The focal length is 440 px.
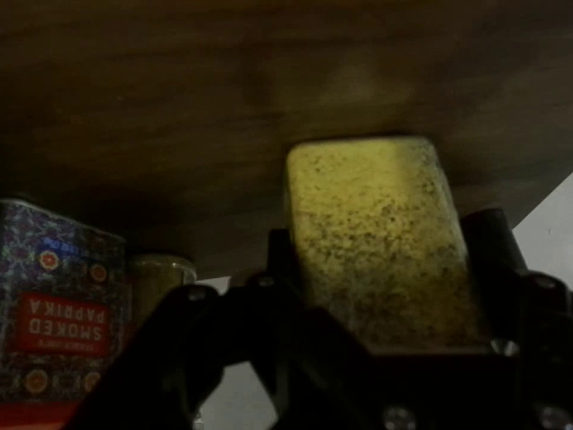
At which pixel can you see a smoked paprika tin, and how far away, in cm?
(52, 298), 17.0 cm

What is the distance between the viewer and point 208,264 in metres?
0.260

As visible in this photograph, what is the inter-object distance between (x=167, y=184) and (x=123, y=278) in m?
0.060

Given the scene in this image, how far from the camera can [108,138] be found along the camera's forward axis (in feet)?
0.479

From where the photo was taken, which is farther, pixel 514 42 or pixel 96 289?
pixel 96 289

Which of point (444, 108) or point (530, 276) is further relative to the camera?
point (444, 108)

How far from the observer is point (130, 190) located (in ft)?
0.579

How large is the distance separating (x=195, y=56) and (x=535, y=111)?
13.1cm

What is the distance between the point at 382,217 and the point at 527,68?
0.070 meters

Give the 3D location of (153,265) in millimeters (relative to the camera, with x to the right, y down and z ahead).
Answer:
(-70, 27, 232)

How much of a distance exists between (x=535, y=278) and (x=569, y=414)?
0.205ft

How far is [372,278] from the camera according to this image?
14.1 centimetres

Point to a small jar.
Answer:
(159, 278)

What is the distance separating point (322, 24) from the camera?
0.120 metres

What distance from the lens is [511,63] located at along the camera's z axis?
144mm

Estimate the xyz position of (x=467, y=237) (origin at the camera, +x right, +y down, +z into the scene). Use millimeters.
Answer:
(103, 13, 246)

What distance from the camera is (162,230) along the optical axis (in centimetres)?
21.2

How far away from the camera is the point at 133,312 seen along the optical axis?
21.4 centimetres
